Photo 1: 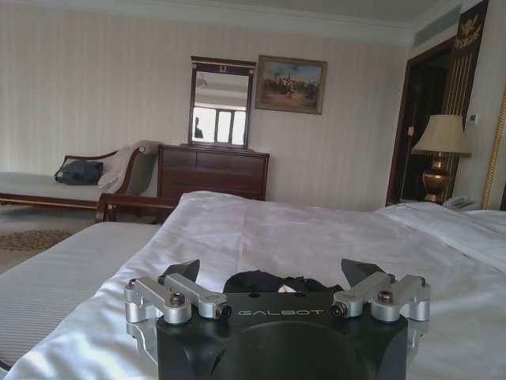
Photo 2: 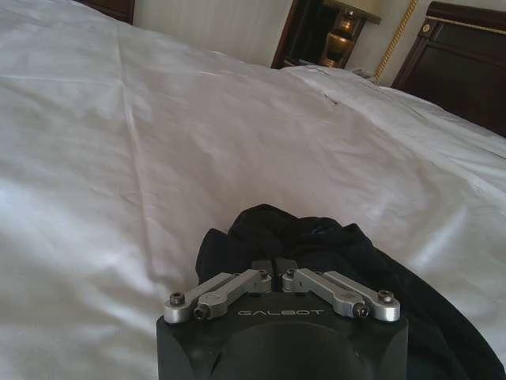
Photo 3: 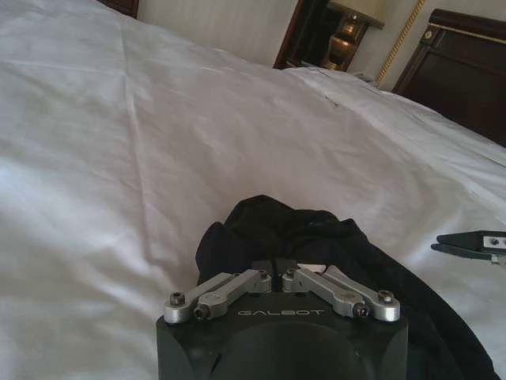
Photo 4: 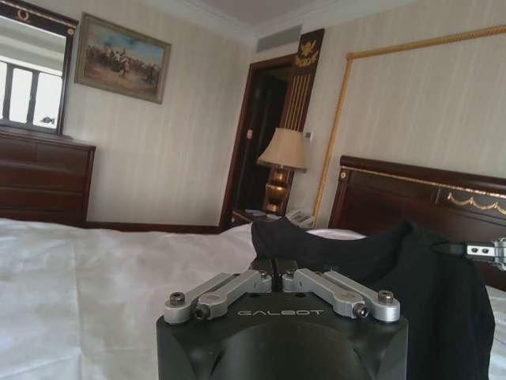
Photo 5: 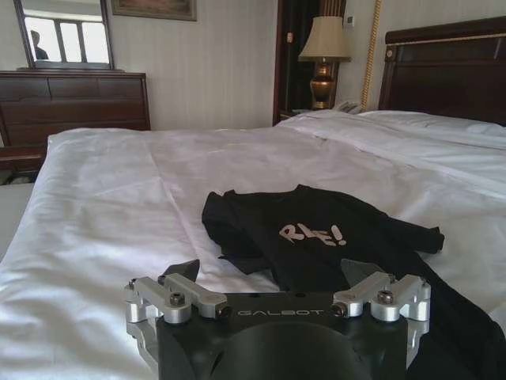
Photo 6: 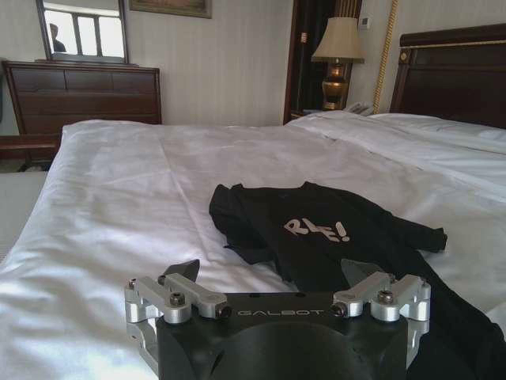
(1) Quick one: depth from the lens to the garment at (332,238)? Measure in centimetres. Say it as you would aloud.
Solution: Fifty-eight centimetres.
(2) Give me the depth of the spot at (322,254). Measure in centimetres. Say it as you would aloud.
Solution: Forty-nine centimetres.
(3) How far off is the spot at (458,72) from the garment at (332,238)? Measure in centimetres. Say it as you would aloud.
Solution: One hundred eighty-seven centimetres.
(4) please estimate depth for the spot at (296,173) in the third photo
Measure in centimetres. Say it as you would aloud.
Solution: Forty-nine centimetres.
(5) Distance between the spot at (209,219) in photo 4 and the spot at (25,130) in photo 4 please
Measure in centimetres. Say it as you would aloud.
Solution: Two hundred five centimetres.
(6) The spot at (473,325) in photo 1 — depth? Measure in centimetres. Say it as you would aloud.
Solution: Sixty-two centimetres.
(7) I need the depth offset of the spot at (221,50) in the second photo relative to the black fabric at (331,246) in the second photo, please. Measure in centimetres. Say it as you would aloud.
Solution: Two hundred ninety-nine centimetres.
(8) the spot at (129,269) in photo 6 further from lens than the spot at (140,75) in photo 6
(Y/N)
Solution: N.
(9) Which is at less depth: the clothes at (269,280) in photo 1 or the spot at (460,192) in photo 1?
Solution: The clothes at (269,280) in photo 1.
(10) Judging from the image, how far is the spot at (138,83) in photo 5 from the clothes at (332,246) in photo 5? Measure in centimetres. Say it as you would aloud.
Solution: Two hundred seventy-three centimetres.
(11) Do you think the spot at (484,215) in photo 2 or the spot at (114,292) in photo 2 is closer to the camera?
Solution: The spot at (114,292) in photo 2.
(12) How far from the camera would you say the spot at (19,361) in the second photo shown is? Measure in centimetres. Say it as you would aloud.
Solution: Sixteen centimetres.
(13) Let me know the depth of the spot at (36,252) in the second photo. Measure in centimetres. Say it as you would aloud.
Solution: Twenty-three centimetres.
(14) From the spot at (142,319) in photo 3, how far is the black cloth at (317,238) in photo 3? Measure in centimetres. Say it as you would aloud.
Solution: Fifteen centimetres.
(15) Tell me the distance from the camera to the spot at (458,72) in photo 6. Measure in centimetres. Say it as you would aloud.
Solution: One hundred eighty-six centimetres.
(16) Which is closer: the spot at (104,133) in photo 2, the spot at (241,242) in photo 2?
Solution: The spot at (241,242) in photo 2.
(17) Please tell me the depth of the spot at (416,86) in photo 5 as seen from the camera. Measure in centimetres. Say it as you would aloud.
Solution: Two hundred six centimetres.
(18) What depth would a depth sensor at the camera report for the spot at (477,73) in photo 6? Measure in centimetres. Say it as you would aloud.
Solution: One hundred seventy-seven centimetres.
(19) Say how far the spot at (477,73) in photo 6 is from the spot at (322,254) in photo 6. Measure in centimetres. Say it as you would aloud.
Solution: One hundred ninety centimetres.
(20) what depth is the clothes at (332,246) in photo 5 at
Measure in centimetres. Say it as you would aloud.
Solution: Fifty-six centimetres.
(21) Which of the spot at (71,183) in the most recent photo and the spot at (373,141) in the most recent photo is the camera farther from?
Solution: The spot at (373,141) in the most recent photo.
